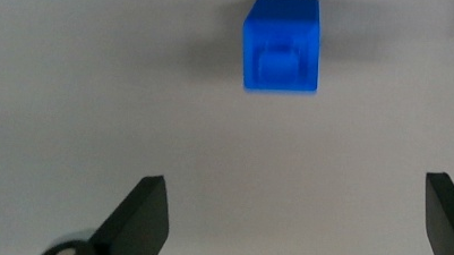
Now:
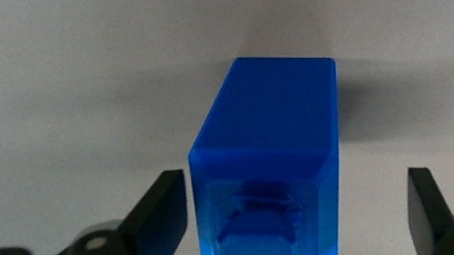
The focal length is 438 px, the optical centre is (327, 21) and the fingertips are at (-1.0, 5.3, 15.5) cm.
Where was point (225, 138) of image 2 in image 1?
[262, 19]
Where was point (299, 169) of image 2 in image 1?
[300, 29]
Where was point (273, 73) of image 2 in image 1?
[282, 1]
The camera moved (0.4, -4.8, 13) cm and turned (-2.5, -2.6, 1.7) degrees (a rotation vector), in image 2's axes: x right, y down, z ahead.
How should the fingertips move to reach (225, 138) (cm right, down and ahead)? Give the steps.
In image 1: (262, 19)
Lens distortion: small
Corrected for the turn = (262, 19) rotated by (2.5, 2.6, -1.7) degrees = (282, 2)
Parallax in y = 2 - 138 = -136 px
Pixels from centre = 2 - 21 = -19 px
Depth = (focal length * move down - pixels from centre * move ahead) / parallax = (438 * (-4.8) - (-19) * 13) / (-136) = (-2102.4 - (-247)) / (-136) = -1855.4 / (-136) = 13.6 cm
Right of the camera = (x - centre x) * depth / focal length = (225 - 327) * 13.6 / 438 = -3.2 cm
Down from the camera = (y - centre y) * depth / focal length = (138 - 21) * 13.6 / 438 = 3.6 cm
From the fingertips = (right, down, depth) - fingertips = (-3.2, 3.6, 13.6) - (-1.0, 5.3, 15.5) = (-2.2, -1.7, -1.9) cm
Between the fingers? no
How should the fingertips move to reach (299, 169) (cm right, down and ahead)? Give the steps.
In image 1: (300, 29)
Lens distortion: small
Corrected for the turn = (300, 29) rotated by (2.5, 2.6, -1.7) degrees = (320, 10)
Parallax in y = 10 - 169 = -159 px
Pixels from centre = 10 - 21 = -11 px
Depth = (focal length * move down - pixels from centre * move ahead) / parallax = (438 * (-4.8) - (-11) * 13) / (-159) = (-2102.4 - (-143)) / (-159) = -1959.4 / (-159) = 12.3 cm
Right of the camera = (x - centre x) * depth / focal length = (299 - 327) * 12.3 / 438 = -0.8 cm
Down from the camera = (y - centre y) * depth / focal length = (169 - 21) * 12.3 / 438 = 4.2 cm
From the fingertips = (right, down, depth) - fingertips = (-0.8, 4.2, 12.3) - (-1.0, 5.3, 15.5) = (0.2, -1.1, -3.2) cm
Between the fingers? maybe
